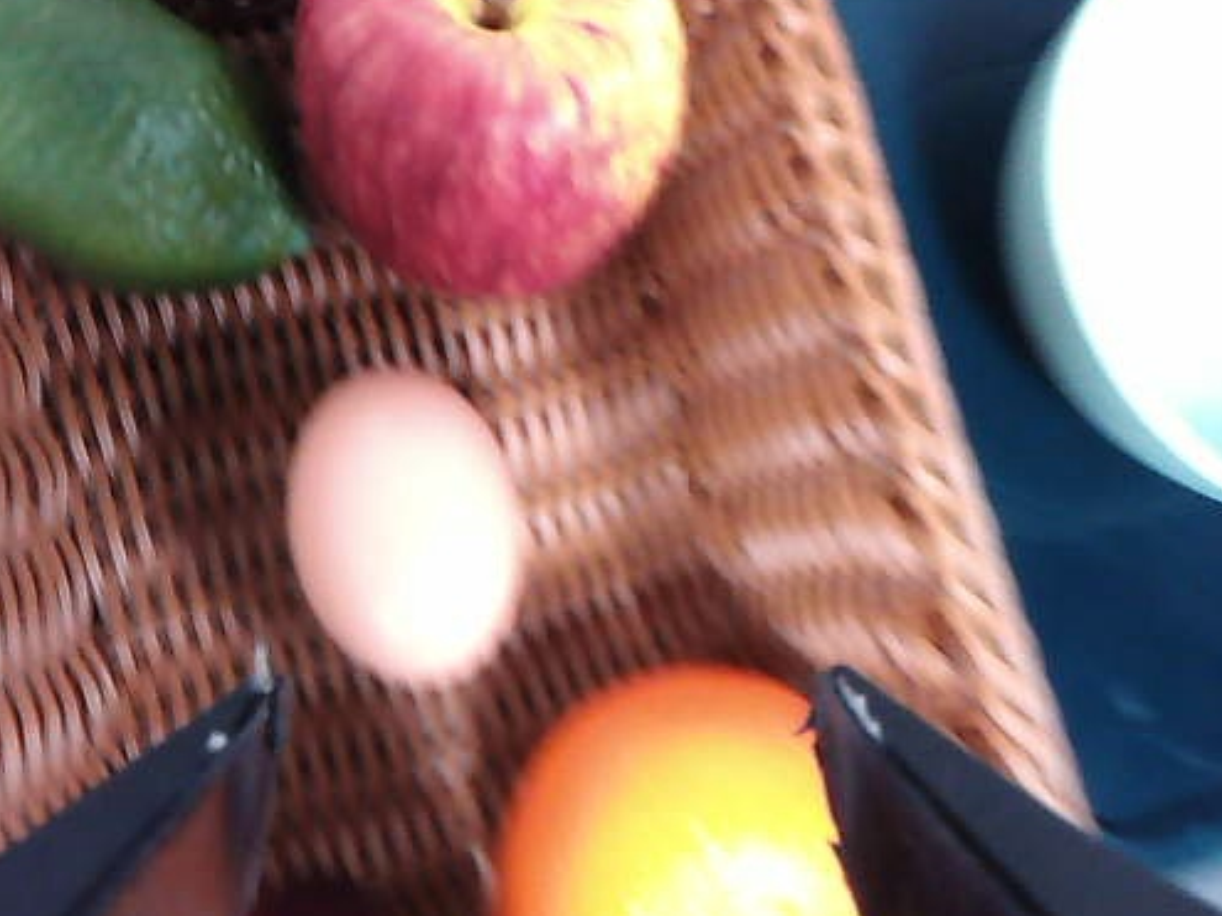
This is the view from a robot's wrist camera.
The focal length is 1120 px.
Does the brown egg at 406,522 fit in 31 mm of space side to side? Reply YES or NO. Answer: NO
